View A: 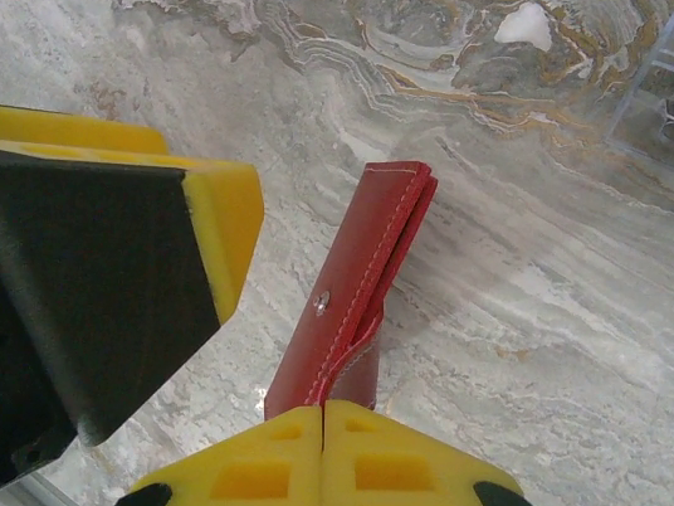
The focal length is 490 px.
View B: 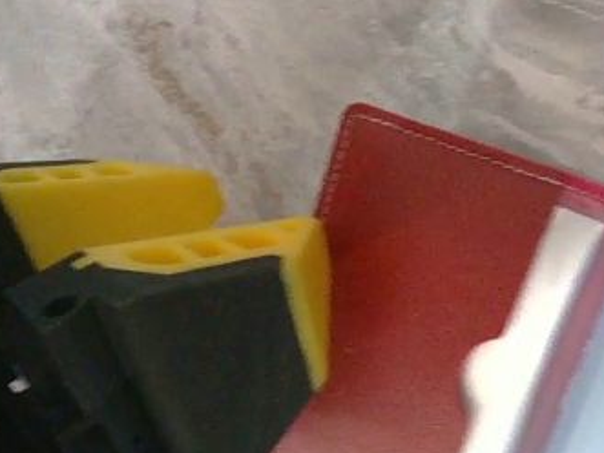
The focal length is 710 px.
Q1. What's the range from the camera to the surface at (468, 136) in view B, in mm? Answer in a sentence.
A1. From where the picture was taken, the surface at (468, 136) in view B is about 186 mm away.

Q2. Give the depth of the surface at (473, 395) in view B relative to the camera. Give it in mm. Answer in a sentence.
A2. The surface at (473, 395) in view B lies at roughly 181 mm from the camera.

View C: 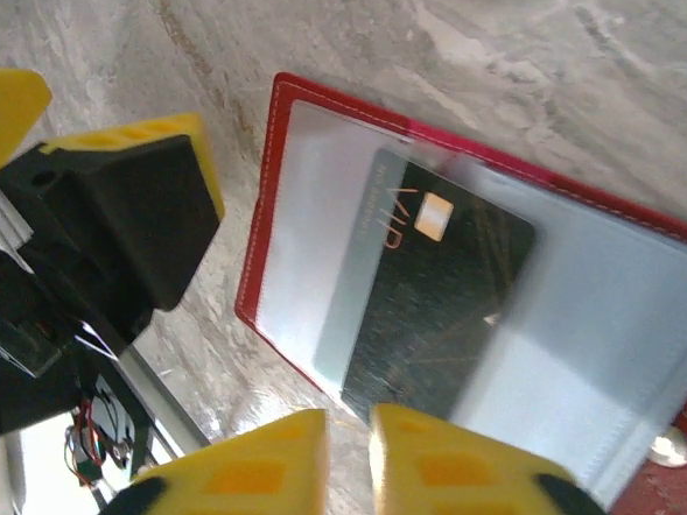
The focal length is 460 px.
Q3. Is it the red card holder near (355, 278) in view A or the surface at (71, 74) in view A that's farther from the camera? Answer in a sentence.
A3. Out of the red card holder near (355, 278) in view A and the surface at (71, 74) in view A, the one further from the camera is the surface at (71, 74) in view A.

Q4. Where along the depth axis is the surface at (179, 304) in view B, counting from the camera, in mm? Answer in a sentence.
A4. The distance between the lens and the surface at (179, 304) in view B is 133 mm.

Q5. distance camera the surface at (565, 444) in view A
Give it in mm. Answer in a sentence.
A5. The depth of the surface at (565, 444) in view A is 184 mm.

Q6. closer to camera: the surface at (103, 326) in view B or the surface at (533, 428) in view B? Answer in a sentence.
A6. Checking the surface at (103, 326) in view B against the surface at (533, 428) in view B, the one with less depth is the surface at (103, 326) in view B.

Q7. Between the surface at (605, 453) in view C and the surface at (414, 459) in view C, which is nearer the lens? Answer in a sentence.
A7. Comparing the surface at (414, 459) in view C and the surface at (605, 453) in view C, the smaller distance from the camera belongs to the surface at (414, 459) in view C.

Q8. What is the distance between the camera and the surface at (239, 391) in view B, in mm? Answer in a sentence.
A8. Seen from the camera, the surface at (239, 391) in view B lies at a depth of 146 mm.

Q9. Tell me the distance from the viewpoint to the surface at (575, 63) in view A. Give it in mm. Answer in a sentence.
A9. The range from the camera to the surface at (575, 63) in view A is 188 mm.

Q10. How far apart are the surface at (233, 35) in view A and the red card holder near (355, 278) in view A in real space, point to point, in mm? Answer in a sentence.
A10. The distance from the surface at (233, 35) in view A to the red card holder near (355, 278) in view A is 165 mm.

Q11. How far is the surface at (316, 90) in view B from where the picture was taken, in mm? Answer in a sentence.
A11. The camera sees the surface at (316, 90) in view B at a depth of 221 mm.

